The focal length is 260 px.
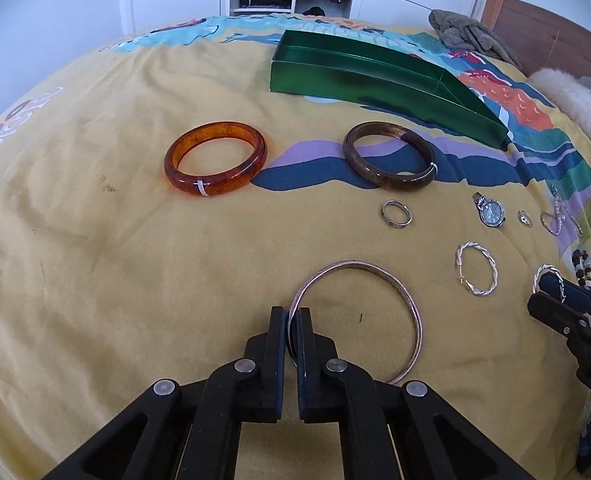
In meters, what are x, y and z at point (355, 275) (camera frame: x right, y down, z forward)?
(0.032, 0.019, 0.134)

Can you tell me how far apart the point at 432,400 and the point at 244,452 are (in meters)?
0.077

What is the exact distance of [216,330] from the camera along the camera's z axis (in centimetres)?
11.0

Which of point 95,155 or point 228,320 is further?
point 95,155

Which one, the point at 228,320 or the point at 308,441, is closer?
the point at 308,441

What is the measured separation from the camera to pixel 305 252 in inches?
5.48

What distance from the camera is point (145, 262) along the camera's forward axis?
12.3 cm

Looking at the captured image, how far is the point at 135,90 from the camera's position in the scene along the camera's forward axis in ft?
0.759

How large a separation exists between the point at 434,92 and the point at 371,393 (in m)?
0.452

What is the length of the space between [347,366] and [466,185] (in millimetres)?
200

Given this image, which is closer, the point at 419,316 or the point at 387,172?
the point at 419,316

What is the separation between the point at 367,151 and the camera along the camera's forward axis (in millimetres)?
192

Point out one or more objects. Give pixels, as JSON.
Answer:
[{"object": "amber bangle", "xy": [215, 159]}, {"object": "dark brown bangle", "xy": [389, 157]}, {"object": "thin metal bangle", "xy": [394, 288]}, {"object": "ring", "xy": [397, 213]}, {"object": "fur cushion", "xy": [575, 102]}]

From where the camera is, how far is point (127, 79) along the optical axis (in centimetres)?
25.5

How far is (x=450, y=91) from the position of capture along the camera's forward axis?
0.341 m

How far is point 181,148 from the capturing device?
0.176m

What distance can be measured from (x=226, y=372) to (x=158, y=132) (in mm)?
201

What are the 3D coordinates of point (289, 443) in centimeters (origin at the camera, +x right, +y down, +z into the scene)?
(-0.2, 8.5, 8.4)
